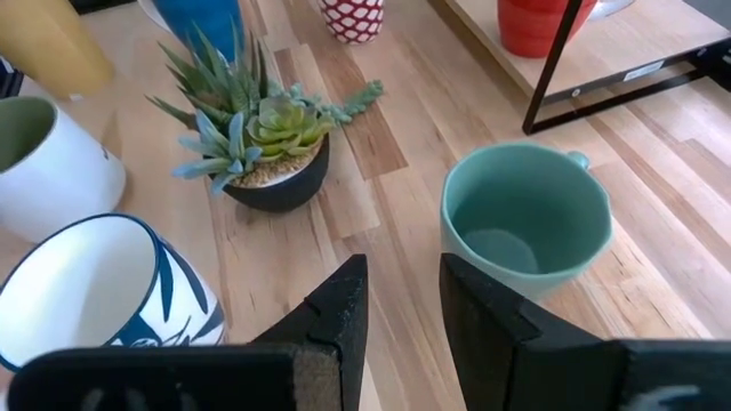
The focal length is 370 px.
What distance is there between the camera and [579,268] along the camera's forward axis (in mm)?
179

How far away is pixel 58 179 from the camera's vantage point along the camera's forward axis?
285 mm

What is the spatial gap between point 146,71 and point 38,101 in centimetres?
17.5

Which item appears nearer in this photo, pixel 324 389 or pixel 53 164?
pixel 324 389

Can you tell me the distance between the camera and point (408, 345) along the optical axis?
0.258 m

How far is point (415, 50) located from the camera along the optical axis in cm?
43.3

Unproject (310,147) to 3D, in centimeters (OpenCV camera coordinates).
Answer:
(-4.6, -4.3, 27.2)

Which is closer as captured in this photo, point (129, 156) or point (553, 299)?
point (553, 299)

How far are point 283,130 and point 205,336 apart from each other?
0.496 feet

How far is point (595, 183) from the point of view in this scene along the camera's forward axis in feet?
0.658

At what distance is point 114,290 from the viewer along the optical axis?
232 millimetres

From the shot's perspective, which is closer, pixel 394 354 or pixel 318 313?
pixel 318 313

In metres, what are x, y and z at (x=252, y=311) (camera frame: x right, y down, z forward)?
(-0.091, 0.080, 0.281)

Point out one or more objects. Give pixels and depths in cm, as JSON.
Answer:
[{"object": "black-framed wooden shelf", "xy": [618, 57], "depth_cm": 33.0}]

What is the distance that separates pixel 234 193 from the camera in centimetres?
28.1

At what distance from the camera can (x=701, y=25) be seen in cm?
34.4

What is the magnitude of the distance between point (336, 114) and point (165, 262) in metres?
0.214

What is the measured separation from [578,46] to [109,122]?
0.494 metres
